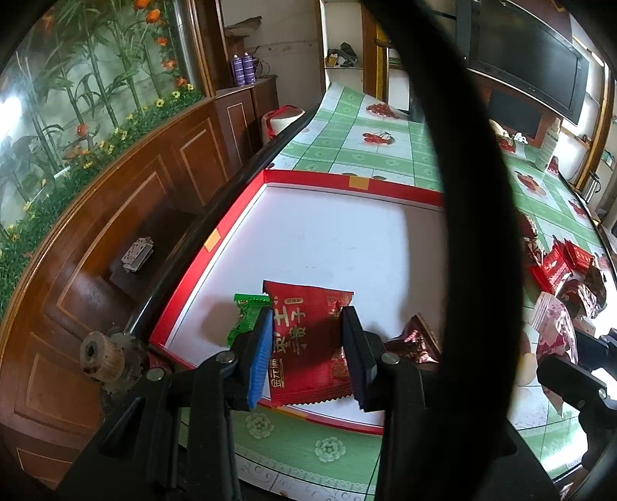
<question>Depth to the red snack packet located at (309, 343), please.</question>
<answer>11.2 cm</answer>
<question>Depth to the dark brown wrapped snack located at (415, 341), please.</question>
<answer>15.9 cm</answer>
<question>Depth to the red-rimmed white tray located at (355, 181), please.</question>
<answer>28.5 cm</answer>
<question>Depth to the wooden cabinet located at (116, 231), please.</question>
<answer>66.5 cm</answer>
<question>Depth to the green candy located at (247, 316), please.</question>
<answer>18.5 cm</answer>
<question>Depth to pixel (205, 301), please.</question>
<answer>21.7 cm</answer>
